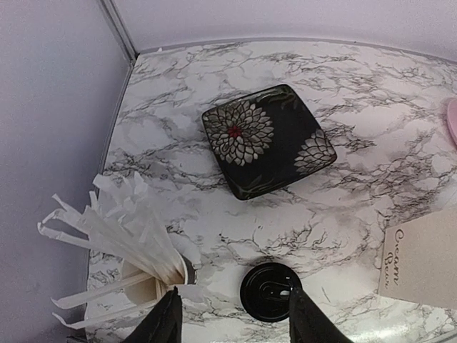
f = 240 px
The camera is 38.1 centimetres above the tabletop.
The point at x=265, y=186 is 1.9 centimetres above the tabletop.
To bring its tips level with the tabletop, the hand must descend 27.5 centimetres.
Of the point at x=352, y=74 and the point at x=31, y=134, the point at x=31, y=134 is higher.
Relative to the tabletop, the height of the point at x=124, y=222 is 22.0 centimetres.
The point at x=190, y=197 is 0.0 centimetres above the tabletop.
